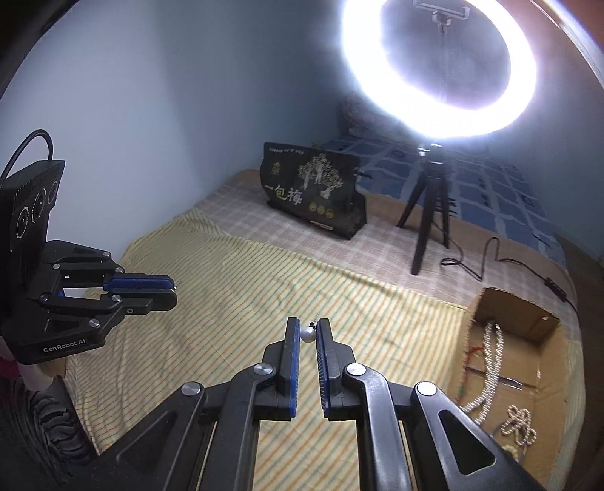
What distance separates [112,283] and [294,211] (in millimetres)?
374

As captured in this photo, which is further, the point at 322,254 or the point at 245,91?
the point at 245,91

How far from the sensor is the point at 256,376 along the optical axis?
0.249 ft

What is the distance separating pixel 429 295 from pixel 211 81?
27.28 inches

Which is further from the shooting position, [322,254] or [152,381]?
[322,254]

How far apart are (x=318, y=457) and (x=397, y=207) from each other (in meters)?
0.493

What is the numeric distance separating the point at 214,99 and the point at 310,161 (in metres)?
0.366

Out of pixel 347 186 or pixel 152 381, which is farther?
pixel 347 186

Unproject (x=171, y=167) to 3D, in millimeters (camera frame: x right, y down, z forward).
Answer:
(-327, -234, 475)

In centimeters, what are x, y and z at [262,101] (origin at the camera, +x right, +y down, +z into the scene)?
(-13.2, -52.2, 61.2)

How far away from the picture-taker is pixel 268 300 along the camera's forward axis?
12.94 inches

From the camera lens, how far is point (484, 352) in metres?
0.216

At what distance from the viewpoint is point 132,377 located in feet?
0.775

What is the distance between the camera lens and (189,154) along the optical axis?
50.0 cm

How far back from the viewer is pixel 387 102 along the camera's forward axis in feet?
0.813

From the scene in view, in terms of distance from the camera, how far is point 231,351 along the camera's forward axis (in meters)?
0.271

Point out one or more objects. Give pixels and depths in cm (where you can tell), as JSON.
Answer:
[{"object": "matching white pearl earring", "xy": [308, 334], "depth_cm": 11.8}, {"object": "knotted beaded bracelet", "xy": [521, 423]}, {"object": "open brown cardboard box", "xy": [517, 321]}, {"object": "long white beaded necklace", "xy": [489, 363]}]

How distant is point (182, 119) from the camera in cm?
43.5
